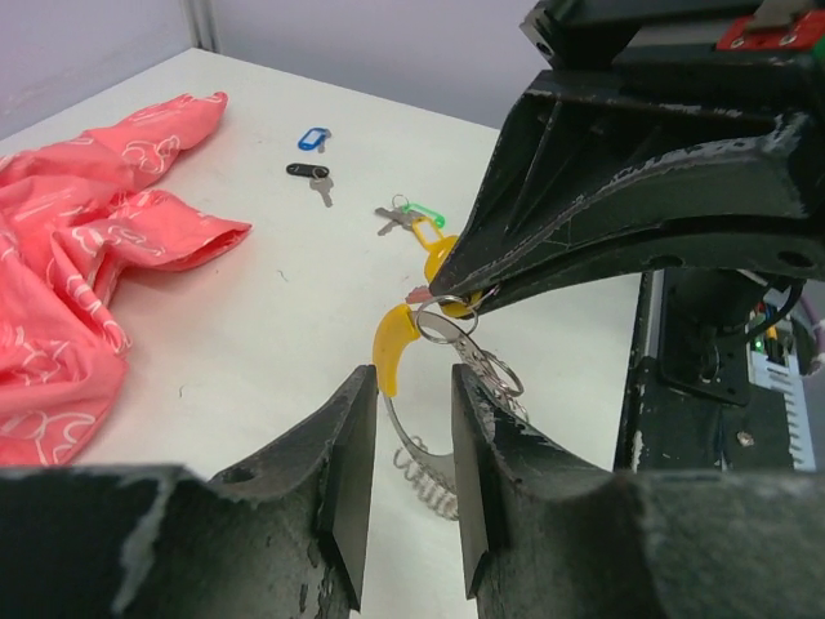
The pink cloth at (75, 360) lies roughly 0.268 meters from the fingertips.
